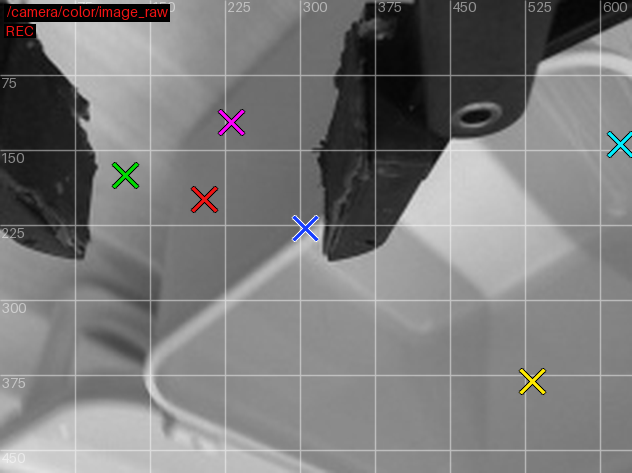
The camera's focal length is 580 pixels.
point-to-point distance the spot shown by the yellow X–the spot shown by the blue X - 21.6 cm.
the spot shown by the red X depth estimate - 19.9 cm.
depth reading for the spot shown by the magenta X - 22.5 cm.
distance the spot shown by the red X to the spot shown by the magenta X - 4.1 cm.
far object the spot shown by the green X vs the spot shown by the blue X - The spot shown by the green X.
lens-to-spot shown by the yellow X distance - 30.7 cm.
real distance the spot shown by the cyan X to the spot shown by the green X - 24.1 cm.
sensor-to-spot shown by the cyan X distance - 29.7 cm.
